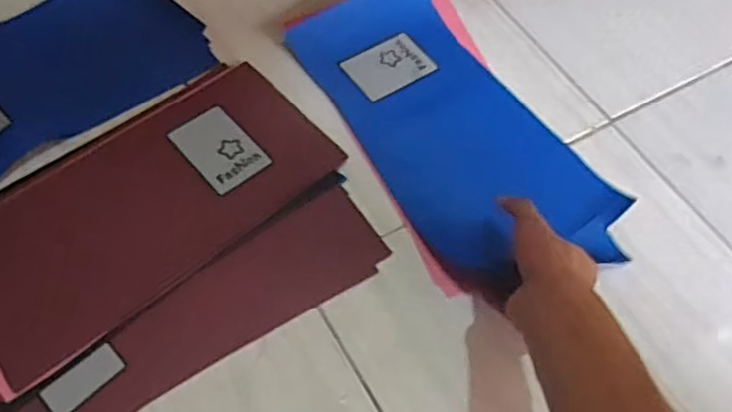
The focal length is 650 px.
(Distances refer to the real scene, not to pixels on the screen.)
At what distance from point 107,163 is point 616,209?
1.699ft

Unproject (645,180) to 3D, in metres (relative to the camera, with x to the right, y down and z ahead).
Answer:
(0.291, -0.028, 0.709)

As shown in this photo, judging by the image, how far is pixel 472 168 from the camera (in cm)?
69.4

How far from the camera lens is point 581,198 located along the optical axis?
0.690 m

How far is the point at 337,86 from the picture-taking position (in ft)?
2.366

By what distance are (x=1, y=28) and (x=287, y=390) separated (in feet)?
1.614

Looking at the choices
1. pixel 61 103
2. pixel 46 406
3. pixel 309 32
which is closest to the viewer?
pixel 46 406

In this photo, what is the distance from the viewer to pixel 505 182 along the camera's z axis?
69.0 cm

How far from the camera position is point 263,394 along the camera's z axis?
0.551 metres

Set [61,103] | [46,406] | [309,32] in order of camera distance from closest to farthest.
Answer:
1. [46,406]
2. [61,103]
3. [309,32]

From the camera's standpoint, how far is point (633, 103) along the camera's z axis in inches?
30.30

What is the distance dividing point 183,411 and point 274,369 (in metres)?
0.082

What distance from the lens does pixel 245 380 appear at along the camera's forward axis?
0.552 meters

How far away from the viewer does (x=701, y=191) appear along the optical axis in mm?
710

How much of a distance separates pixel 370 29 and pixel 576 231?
0.321m

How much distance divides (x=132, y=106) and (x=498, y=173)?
0.393 metres

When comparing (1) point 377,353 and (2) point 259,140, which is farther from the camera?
(2) point 259,140

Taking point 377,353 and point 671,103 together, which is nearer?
point 377,353

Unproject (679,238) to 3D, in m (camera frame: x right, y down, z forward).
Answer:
(0.309, 0.031, 0.677)

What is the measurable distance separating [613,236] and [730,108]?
236 millimetres

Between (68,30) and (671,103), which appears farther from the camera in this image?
(671,103)

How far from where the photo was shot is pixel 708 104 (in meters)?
0.769

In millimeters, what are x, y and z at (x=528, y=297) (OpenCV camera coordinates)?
(119, 67, 497)
